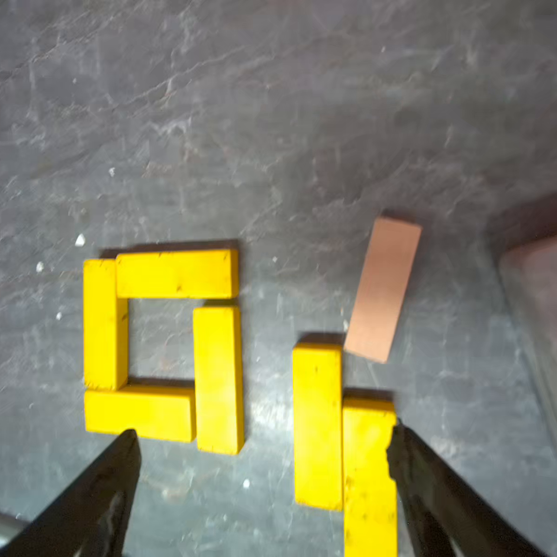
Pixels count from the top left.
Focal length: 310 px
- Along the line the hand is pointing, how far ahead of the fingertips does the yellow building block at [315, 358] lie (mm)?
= 88
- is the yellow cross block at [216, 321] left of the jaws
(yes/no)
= yes
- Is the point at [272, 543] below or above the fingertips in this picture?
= below
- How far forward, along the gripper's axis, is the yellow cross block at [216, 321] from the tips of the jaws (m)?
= 0.111
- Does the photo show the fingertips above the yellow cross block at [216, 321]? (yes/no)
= no
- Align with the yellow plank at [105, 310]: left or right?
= left
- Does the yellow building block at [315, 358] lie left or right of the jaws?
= right
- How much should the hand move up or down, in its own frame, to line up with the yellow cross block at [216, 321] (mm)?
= 34 down
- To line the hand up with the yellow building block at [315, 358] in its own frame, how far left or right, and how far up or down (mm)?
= 31 to the right, 42 down
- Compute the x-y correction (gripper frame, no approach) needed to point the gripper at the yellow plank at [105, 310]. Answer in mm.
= 121 to the left, 42 down
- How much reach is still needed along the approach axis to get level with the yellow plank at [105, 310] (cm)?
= 13.7
